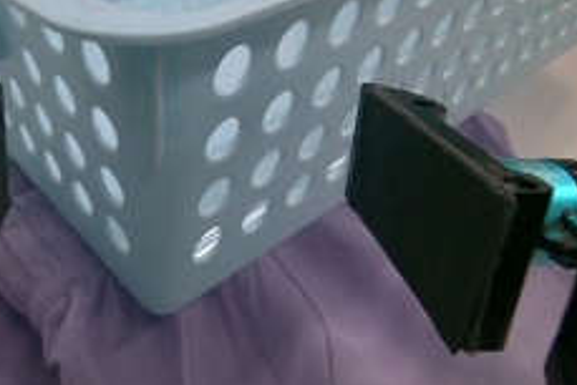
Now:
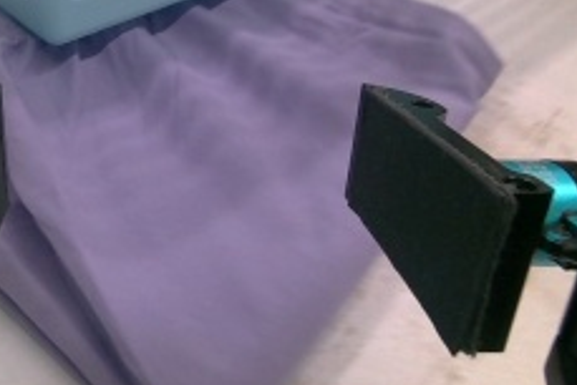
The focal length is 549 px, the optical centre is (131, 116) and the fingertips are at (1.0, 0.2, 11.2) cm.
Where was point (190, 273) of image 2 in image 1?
out of view
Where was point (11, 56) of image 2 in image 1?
[91, 325]
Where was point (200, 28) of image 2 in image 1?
[322, 235]
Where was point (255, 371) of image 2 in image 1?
out of view
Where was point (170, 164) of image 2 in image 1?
out of view
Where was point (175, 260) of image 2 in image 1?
out of view
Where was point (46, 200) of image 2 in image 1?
out of view
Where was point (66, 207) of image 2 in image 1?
out of view
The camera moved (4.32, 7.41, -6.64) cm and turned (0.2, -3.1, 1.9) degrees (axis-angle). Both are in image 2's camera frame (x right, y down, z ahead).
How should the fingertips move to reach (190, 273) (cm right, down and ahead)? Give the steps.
Same point in image 1: out of view, so can't triangulate
Estimated depth ≈ 15.4 cm
Right of the camera = (x - centre x) · depth / focal length = (190 - 131) · 15.4 / 549 = 1.7 cm
Down from the camera = (y - centre y) · depth / focal length = (273 - 116) · 15.4 / 549 = 4.4 cm
Offset = (right, down, depth) - fingertips = (1.7, 4.4, 15.4) - (1.0, 0.2, 11.2) = (0.7, 4.2, 4.2) cm
If I closed now, would that point be between the fingertips? no
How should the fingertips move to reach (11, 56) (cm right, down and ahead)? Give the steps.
Same point in image 1: (91, 325)
Lens distortion: small
Without the rotation = (91, 325) rotated by (-0.2, 3.1, -1.9) degrees = (128, 327)
Disparity in y = 327 - 56 = 271 px
Pixels from centre = 327 - 116 = 211 px
Depth = (focal length · move down - pixels from centre · move ahead) / disparity = (549 · 7.41 - 211 · (-6.64)) / 271 = (4068.09 - (-1401.04)) / 271 = 5469.13 / 271 = 20.2 cm
Right of the camera = (x - centre x) · depth / focal length = (11 - 131) · 20.2 / 549 = -4.4 cm
Down from the camera = (y - centre y) · depth / focal length = (56 - 116) · 20.2 / 549 = -2.2 cm
Offset = (right, down, depth) - fingertips = (-4.4, -2.2, 20.2) - (1.0, 0.2, 11.2) = (-5.4, -2.4, 9.0) cm
If I closed now, would that point be between the fingertips? no
